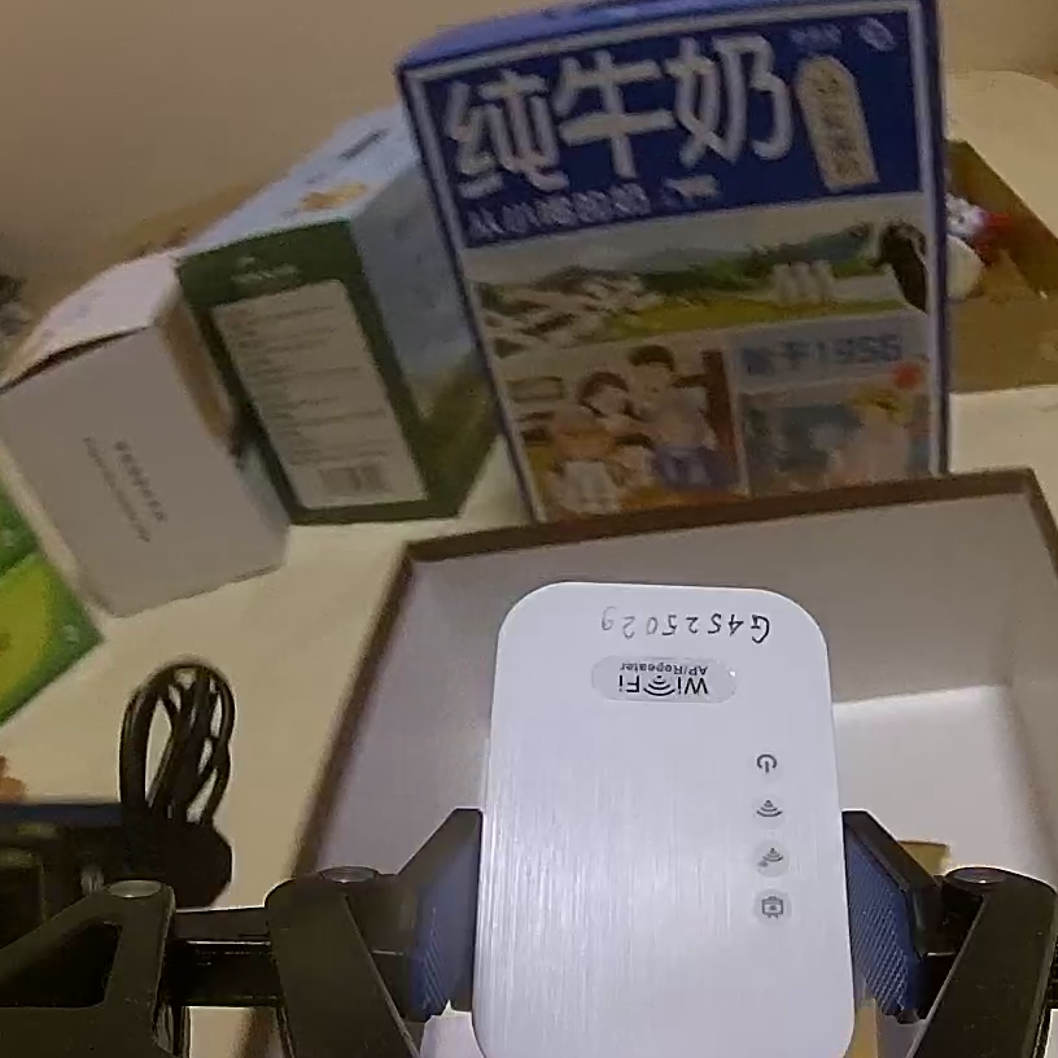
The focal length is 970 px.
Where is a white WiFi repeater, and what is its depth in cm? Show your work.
Position in the image: (660, 881)
Edges: (482, 839), (842, 844)
Apparent size = sqrt((842 - 482)**2 + (844 - 839)**2) = 360 px
True size ~ 5.0 cm
Distance from the camera = focal length * true size / apparent size = 970 * 5.0 / 360 = 13.5 cm
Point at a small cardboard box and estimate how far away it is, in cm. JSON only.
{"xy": [1027, 324], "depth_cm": 56.4}
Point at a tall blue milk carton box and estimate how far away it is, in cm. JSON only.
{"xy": [689, 196], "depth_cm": 39.5}
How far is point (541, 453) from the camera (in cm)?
49.3
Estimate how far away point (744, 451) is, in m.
0.487
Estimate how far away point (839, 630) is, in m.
0.400
